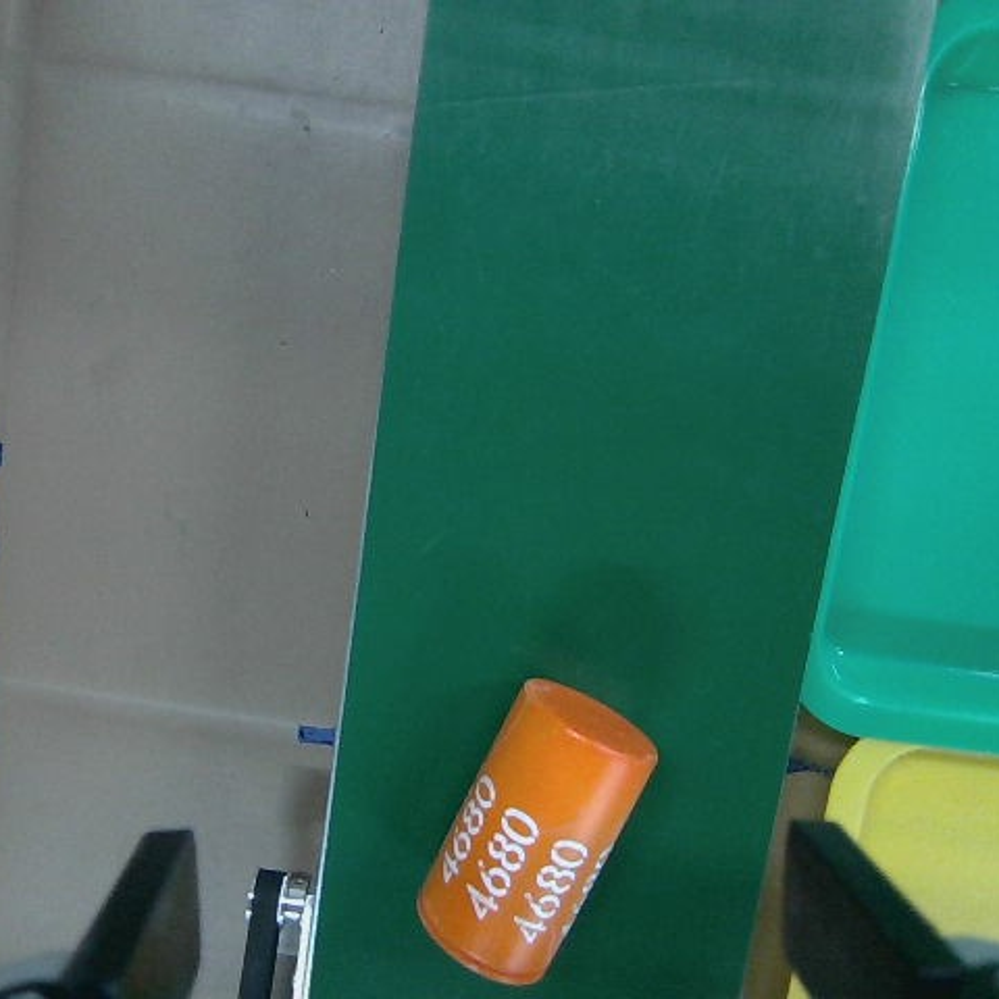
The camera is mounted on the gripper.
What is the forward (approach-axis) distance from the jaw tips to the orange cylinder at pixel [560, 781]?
about 0.118 m

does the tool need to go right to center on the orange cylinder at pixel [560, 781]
yes

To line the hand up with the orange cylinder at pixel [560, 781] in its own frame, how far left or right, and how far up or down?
right: 0.030 m and down: 0.035 m

